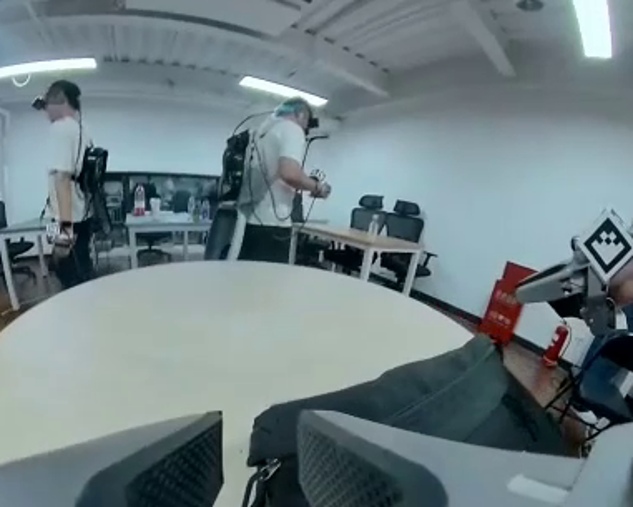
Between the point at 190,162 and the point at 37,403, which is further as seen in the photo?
the point at 190,162

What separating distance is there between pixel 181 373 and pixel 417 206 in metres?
3.51

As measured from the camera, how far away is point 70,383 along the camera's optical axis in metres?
0.20

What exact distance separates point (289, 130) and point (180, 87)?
2824mm

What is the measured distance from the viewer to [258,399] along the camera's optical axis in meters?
0.28

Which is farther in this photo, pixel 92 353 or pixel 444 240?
pixel 444 240

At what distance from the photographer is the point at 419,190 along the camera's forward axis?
11.272 feet

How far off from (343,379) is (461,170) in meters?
3.38

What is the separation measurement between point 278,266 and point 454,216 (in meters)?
2.91

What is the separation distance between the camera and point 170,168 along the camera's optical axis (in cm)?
370.7

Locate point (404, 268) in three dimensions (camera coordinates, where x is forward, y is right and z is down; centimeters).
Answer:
(294.6, 102.9, 15.9)

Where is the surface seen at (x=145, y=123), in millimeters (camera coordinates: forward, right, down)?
(3246, -2578, -2184)

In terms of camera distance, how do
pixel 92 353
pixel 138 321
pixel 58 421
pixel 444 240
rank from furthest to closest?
pixel 444 240 → pixel 138 321 → pixel 92 353 → pixel 58 421

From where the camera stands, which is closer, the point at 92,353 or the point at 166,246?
the point at 92,353

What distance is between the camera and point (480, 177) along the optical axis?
9.155 ft

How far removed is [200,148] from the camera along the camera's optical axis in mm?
3918

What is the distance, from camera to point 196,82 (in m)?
3.28

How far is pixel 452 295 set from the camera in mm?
3054

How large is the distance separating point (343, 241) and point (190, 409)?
211.0cm

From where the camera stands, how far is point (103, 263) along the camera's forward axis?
2.81 metres

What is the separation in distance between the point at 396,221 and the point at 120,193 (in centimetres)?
422.5

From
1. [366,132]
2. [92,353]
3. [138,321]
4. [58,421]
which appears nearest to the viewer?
[58,421]

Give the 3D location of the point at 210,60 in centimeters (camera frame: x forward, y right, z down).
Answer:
(312.8, -141.5, -295.6)
